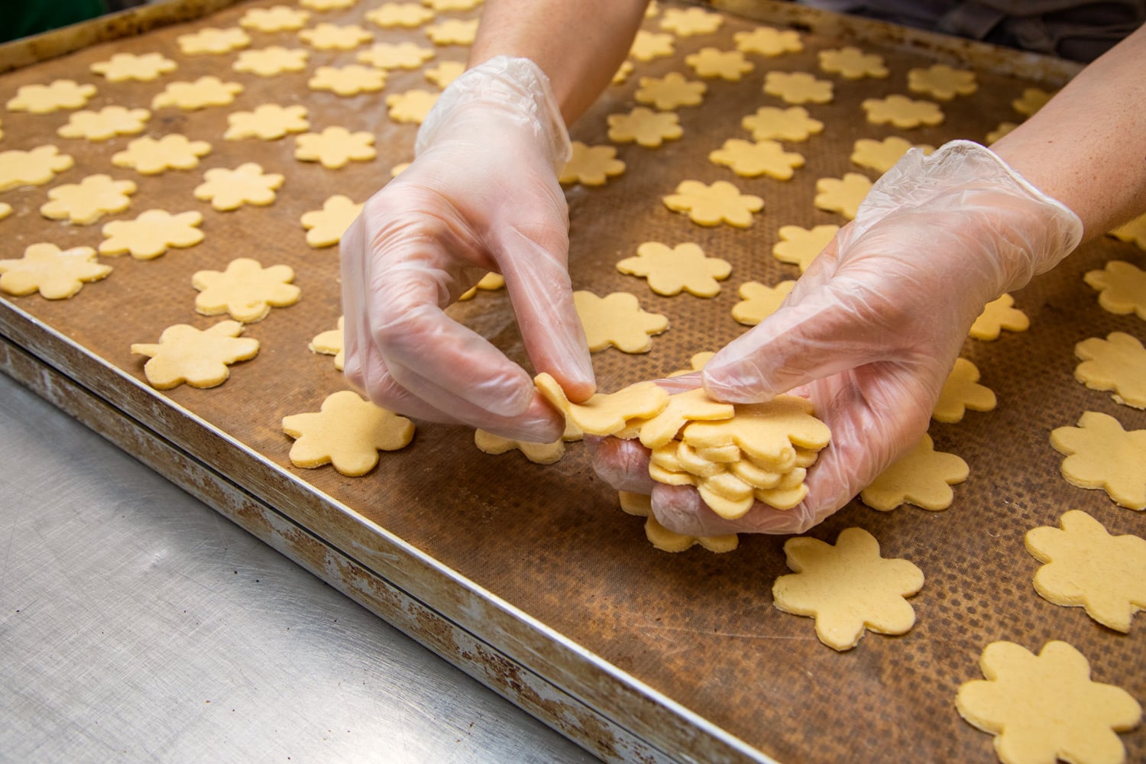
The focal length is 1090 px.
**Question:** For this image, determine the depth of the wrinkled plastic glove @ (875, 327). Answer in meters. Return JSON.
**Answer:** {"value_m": 0.373}

